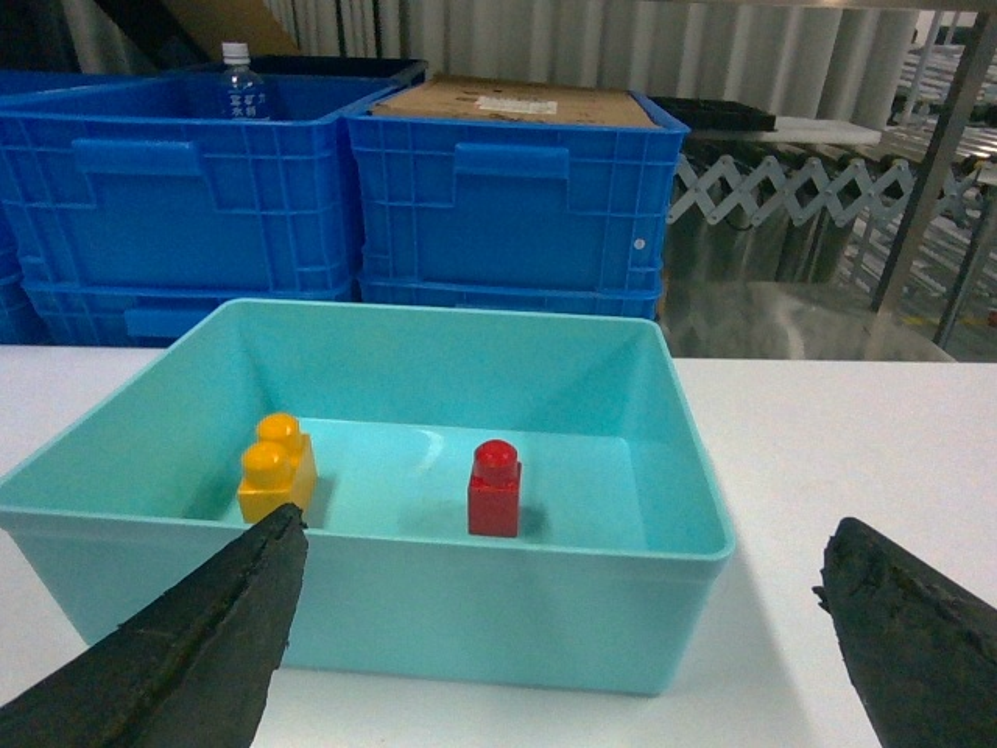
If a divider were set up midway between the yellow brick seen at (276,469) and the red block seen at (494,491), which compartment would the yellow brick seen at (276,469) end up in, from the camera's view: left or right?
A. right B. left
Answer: B. left
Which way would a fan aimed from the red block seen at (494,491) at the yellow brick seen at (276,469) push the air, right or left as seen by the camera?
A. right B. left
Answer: B. left
